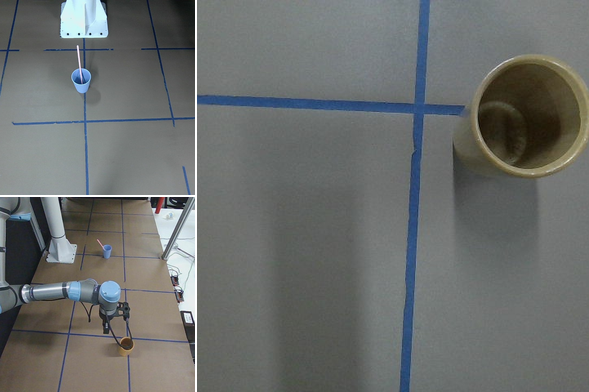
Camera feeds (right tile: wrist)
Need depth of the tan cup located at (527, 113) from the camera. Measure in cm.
About 36.5 centimetres.
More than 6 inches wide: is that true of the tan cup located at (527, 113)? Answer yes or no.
No.
